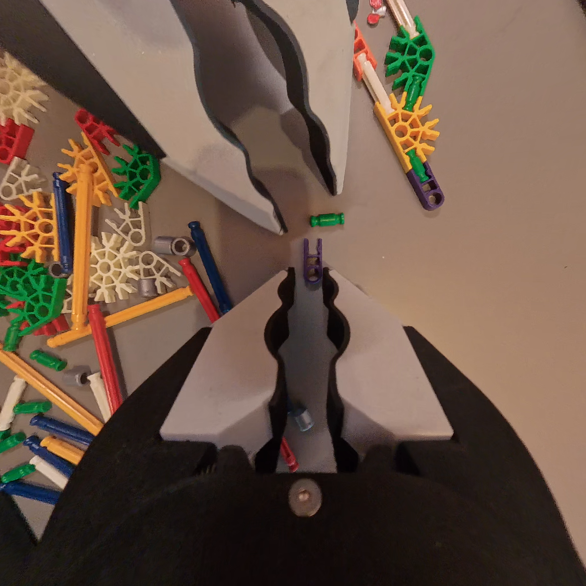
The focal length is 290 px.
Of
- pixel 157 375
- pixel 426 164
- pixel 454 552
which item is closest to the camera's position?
pixel 454 552

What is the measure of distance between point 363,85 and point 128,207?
0.140 m

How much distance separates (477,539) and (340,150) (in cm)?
12.5

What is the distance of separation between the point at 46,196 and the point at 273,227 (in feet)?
0.434

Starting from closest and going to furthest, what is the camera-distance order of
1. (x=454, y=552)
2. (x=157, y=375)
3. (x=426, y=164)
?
(x=454, y=552) < (x=157, y=375) < (x=426, y=164)

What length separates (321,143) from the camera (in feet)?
0.383

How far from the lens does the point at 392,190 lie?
0.496ft

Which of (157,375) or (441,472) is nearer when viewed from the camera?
(441,472)

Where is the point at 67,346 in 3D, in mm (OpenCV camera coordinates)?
(-129, 30, 172)

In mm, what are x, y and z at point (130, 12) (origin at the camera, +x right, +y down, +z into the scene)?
(-39, -67, 72)

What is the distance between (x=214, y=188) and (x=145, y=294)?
77 millimetres

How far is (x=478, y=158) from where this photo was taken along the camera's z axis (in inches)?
5.75

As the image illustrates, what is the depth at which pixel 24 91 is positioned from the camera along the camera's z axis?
6.39 inches

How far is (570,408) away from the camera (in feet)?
0.478

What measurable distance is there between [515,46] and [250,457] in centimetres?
22.1

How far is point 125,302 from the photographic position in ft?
0.550

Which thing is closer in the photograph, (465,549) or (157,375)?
(465,549)

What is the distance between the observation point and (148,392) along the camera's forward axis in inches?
2.90

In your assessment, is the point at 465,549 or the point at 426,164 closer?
the point at 465,549

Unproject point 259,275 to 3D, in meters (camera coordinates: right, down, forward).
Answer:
(-0.018, -0.010, 0.160)

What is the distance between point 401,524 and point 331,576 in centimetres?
1.3

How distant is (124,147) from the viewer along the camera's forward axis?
6.12 inches

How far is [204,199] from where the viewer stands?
16.1 cm
